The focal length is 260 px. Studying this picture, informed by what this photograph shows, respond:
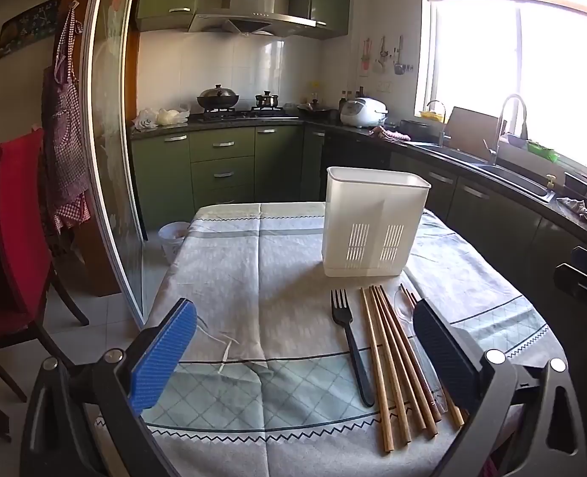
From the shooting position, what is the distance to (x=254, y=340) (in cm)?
28.9

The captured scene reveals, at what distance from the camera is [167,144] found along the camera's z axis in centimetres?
147.2

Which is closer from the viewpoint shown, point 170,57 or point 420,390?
point 420,390

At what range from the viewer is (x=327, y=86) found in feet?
7.029

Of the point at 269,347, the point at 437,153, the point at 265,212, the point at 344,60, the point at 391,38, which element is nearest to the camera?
the point at 269,347

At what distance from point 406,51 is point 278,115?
112.7 cm

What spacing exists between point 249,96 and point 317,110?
64.4cm

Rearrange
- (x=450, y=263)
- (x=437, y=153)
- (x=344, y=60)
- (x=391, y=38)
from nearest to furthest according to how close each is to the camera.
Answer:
(x=450, y=263) → (x=437, y=153) → (x=391, y=38) → (x=344, y=60)

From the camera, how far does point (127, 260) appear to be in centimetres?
103.7

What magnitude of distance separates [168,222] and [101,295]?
741 mm

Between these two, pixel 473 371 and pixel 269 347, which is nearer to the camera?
pixel 473 371

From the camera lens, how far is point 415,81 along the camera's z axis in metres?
1.463

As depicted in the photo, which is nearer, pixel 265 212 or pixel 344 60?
pixel 265 212

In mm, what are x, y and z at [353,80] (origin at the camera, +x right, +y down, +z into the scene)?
(508, -1354, 1916)

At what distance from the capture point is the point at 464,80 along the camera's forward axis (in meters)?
1.218

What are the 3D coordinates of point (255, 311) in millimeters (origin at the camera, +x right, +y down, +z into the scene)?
(-49, 95, 331)

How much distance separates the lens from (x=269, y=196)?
2.038 meters

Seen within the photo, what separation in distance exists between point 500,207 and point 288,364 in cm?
95.3

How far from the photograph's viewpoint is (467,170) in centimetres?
84.9

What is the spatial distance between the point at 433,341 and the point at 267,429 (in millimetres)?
192

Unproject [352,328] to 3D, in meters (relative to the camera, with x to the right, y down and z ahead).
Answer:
(0.073, 0.114, 0.310)

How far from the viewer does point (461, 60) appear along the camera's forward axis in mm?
1169

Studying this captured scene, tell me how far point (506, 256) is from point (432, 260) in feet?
2.078
